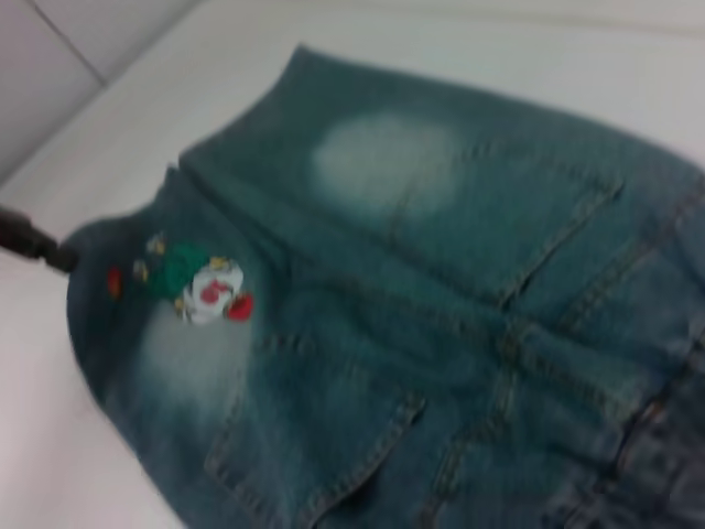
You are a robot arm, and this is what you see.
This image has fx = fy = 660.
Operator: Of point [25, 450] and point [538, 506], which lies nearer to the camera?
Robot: Point [538, 506]
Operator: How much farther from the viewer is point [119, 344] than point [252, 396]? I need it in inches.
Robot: 4.6 inches
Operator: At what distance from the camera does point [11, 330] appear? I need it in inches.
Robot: 24.9 inches
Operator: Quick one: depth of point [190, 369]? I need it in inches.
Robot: 18.9 inches
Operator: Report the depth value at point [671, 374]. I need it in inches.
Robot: 12.5 inches
